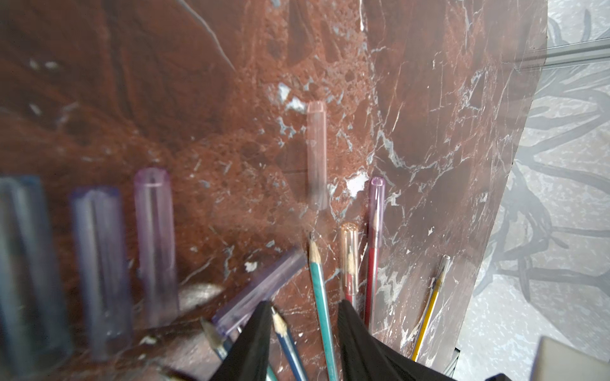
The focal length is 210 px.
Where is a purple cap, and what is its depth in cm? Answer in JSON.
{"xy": [153, 188], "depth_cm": 6.6}
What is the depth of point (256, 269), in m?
0.10
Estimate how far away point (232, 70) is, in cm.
7.5
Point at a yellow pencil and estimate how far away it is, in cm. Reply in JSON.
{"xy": [445, 261], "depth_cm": 28.8}
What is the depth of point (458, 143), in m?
0.24
